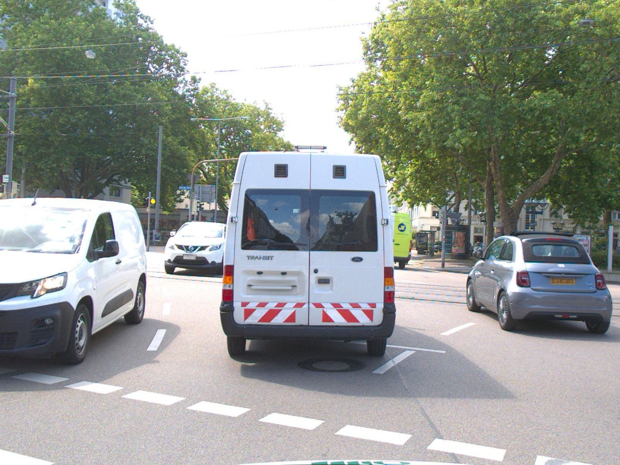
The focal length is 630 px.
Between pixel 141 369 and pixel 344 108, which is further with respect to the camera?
pixel 344 108

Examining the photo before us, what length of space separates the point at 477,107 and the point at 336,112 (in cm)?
954

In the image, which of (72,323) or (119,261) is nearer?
(72,323)

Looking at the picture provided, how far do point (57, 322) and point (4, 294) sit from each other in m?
0.58

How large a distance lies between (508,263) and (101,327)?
6075mm

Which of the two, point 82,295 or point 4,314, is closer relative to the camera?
point 4,314

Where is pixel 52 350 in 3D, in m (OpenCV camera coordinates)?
(-2.76, 1.21, 6.81)

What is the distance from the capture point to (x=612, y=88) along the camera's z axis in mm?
30667

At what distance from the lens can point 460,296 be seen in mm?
15074

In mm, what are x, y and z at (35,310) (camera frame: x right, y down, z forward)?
(-2821, 771, 6530)

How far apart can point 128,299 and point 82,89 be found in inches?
1730

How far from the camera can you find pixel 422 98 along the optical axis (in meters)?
32.6

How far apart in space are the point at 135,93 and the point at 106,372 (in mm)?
49083

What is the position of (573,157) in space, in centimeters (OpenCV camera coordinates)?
(1884, -511, 4414)

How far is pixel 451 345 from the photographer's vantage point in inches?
325

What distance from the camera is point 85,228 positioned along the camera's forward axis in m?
8.49

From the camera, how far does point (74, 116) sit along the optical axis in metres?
49.4

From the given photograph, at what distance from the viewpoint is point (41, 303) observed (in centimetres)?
653

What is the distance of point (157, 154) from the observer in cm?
5149

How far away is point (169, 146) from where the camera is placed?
174 feet

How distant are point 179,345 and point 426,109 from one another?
2734 cm

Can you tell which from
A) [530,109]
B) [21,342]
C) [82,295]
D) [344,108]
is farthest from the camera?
[344,108]

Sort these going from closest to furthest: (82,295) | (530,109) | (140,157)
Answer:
(82,295), (530,109), (140,157)
